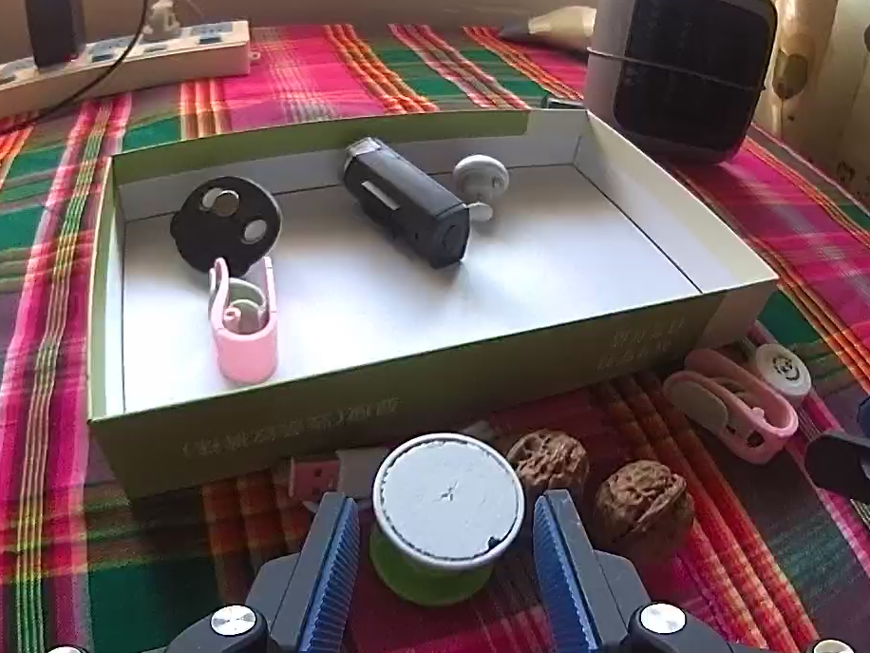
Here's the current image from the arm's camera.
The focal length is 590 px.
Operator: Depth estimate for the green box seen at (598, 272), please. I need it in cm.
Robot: Estimated at 24.4 cm.
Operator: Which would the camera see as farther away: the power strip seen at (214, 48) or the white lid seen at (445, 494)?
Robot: That would be the power strip.
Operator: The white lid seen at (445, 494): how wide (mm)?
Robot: Close to 34 mm.
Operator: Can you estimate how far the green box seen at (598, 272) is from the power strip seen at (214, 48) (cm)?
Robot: ~30.9 cm
